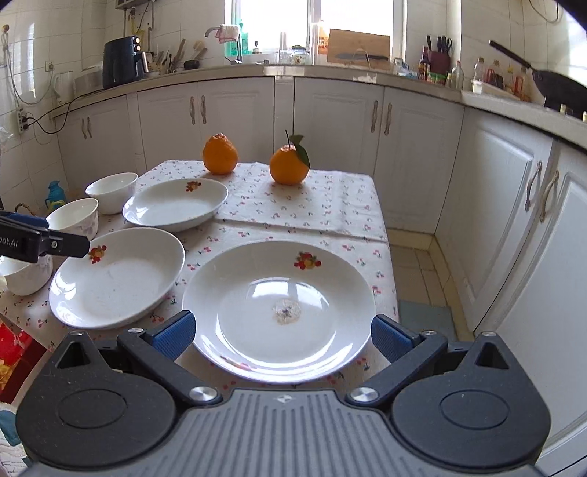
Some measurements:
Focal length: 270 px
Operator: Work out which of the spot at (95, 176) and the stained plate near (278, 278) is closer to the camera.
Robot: The stained plate near (278, 278).
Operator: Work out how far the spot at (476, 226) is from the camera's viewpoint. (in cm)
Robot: 82.7 cm.
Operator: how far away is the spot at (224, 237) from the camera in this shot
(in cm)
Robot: 39.0 cm.
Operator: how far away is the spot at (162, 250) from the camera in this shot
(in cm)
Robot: 32.8 cm.
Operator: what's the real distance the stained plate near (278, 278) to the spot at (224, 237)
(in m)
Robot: 0.122 m.
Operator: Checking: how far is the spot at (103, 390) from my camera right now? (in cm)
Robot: 5.0 cm.
